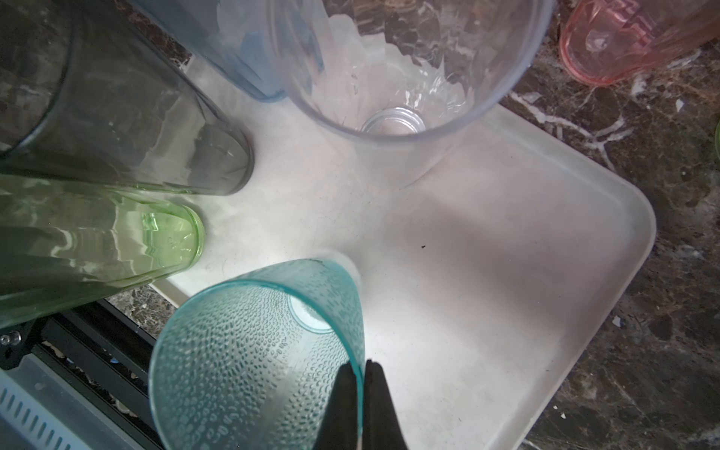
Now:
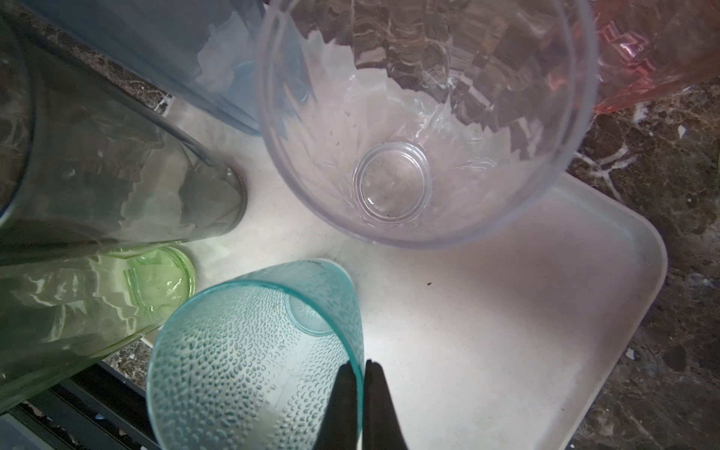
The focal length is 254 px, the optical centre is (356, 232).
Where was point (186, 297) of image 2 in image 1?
[195, 250]
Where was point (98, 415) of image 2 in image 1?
[113, 359]
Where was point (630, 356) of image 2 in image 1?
[616, 323]
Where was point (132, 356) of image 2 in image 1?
[144, 305]
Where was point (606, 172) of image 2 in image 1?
[602, 144]
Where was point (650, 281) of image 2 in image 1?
[638, 249]
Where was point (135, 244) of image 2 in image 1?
[151, 184]
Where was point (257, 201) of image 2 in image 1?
[263, 164]
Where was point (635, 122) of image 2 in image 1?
[632, 95]
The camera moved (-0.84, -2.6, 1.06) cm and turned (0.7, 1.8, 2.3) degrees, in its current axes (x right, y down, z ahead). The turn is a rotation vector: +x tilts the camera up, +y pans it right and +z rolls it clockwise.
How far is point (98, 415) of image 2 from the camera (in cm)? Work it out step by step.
In image 1: (113, 359)
Lens distortion: small, but non-square pixels can throw off triangulation
Depth ≈ 22.8 cm
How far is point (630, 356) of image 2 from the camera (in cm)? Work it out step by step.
In image 1: (616, 323)
Lens distortion: small, but non-square pixels can throw off triangulation
Depth ≈ 18.6 cm
